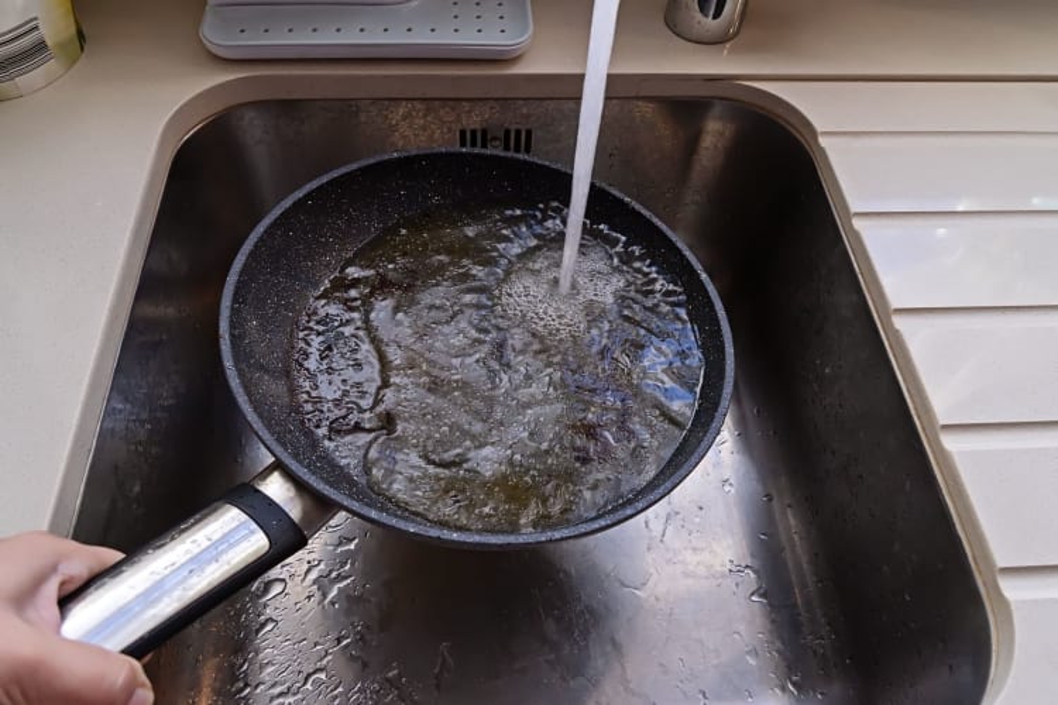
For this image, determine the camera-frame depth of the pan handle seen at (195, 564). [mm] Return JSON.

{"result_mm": 492}

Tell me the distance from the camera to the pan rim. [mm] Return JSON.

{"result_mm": 539}

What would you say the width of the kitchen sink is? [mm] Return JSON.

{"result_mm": 553}

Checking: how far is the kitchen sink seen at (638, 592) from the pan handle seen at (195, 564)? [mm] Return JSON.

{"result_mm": 310}

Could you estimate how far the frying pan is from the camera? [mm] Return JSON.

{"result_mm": 585}

